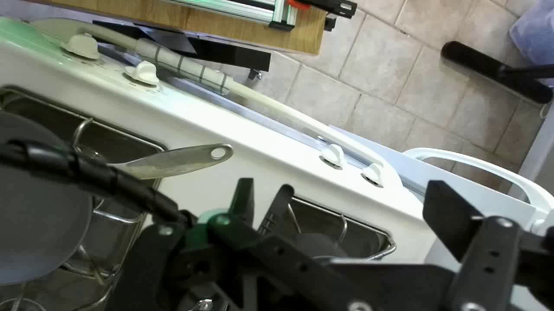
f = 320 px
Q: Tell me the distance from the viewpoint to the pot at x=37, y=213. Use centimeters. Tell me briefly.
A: Depth: 42.4 cm.
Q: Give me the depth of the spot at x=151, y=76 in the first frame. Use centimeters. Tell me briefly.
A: Close to 47.0 cm.
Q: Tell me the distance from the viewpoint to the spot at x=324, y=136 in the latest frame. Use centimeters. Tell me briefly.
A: It's 59.6 cm away.
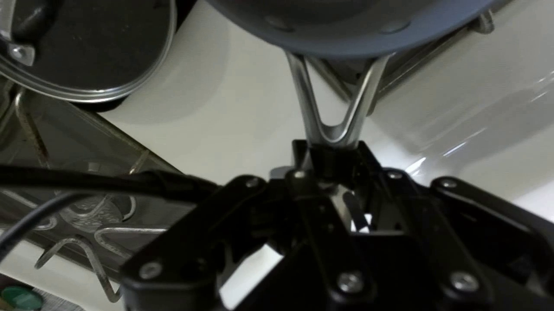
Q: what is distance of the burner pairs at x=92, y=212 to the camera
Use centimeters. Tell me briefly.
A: 35.3 cm from the camera.
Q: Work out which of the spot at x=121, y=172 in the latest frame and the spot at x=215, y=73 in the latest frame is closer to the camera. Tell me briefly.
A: The spot at x=215, y=73 in the latest frame is nearer the lens.
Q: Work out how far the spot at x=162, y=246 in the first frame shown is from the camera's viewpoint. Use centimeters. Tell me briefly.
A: It's about 9.8 cm away.
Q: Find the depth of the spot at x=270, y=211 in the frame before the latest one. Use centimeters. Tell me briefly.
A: Around 49.4 cm.
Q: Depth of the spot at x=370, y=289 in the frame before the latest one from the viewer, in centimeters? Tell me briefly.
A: Estimated at 8.1 cm.
